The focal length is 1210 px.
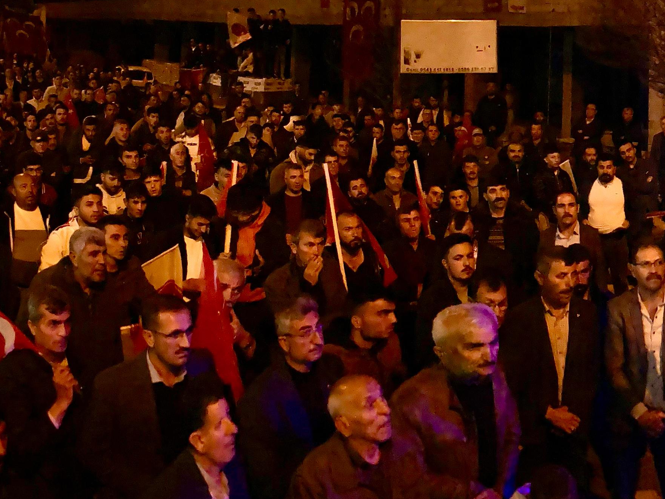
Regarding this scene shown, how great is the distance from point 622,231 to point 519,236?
1.58 m

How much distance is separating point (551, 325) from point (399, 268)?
6.28 ft

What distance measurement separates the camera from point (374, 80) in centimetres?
2973

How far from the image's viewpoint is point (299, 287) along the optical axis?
6.70m

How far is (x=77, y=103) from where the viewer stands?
16932 millimetres

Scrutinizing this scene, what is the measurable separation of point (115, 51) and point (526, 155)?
5025 cm

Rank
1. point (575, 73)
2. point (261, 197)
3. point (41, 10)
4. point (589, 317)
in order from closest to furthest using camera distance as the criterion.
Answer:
point (589, 317) → point (261, 197) → point (575, 73) → point (41, 10)

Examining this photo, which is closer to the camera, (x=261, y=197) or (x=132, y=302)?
(x=132, y=302)

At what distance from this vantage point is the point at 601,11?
27259 millimetres

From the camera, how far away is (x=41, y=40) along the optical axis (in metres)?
20.4

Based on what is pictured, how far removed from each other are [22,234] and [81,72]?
67.1 ft

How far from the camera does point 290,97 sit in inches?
919

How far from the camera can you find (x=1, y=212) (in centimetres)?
854

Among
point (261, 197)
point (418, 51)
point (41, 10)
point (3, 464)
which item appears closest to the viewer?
point (3, 464)

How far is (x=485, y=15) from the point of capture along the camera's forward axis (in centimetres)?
3004

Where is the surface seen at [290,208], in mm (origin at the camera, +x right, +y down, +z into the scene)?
(-319, -305, 9019)

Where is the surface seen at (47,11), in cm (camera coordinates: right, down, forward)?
(-1770, -1488, 7342)

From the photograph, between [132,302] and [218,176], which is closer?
[132,302]

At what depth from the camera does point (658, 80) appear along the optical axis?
25634mm

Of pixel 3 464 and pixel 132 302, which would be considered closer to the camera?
pixel 3 464

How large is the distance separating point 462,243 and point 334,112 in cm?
1198

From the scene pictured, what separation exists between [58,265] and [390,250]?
269cm

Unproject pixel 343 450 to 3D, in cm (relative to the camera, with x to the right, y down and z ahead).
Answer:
(2, 66, 407)
